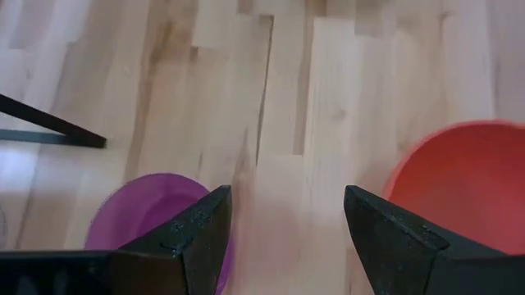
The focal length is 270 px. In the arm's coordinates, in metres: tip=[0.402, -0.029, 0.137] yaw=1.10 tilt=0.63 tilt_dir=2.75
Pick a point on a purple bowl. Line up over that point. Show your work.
Purple bowl: pixel (144, 217)
Where the gripper would land: (285, 213)
Error right in the image ~ -0.133 m
Error up in the image ~ -0.004 m
Image right, in the arm's axes = (cos(yaw), sin(yaw)) = (cos(1.10), sin(1.10)) = (0.454, 0.891)
Image up, in the arm's axes = (-sin(yaw), cos(yaw)) = (-0.891, 0.454)
Move = error right * image right + error up * image up = -0.133 * (0.454, 0.891) + (-0.004) * (-0.891, 0.454) = (-0.057, -0.120) m
New position = tip + move = (0.402, -0.029) + (-0.057, -0.120) = (0.345, -0.149) m
Length of the move = sqrt((-0.057)**2 + (-0.120)**2) = 0.133 m
Lined up before the move (within 0.02 m)? 0.133 >= 0.02, so no
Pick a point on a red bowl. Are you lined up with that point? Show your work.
Red bowl: pixel (459, 180)
Where the gripper would land: (285, 213)
Error right in the image ~ 0.153 m
Error up in the image ~ 0.025 m
Image right, in the arm's axes = (cos(yaw), sin(yaw)) = (cos(1.10), sin(1.10)) = (0.454, 0.891)
Image up, in the arm's axes = (-sin(yaw), cos(yaw)) = (-0.891, 0.454)
Move = error right * image right + error up * image up = 0.153 * (0.454, 0.891) + 0.025 * (-0.891, 0.454) = (0.047, 0.148) m
New position = tip + move = (0.402, -0.029) + (0.047, 0.148) = (0.449, 0.119) m
Length of the move = sqrt(0.047**2 + 0.148**2) = 0.155 m
Lined up (within 0.02 m)? 0.155 >= 0.02, so no
